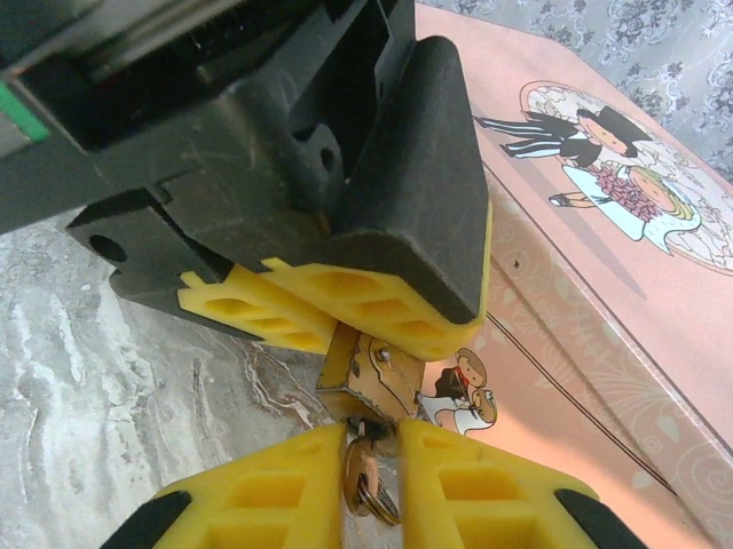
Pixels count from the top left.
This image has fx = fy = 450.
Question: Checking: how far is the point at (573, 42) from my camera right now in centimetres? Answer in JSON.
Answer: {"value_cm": 47.4}

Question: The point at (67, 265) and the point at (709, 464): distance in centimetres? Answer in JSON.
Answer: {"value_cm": 19.0}

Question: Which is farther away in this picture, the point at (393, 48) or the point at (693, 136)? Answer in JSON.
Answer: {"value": "point at (693, 136)"}

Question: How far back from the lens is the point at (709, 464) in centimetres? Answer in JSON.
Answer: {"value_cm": 9.4}

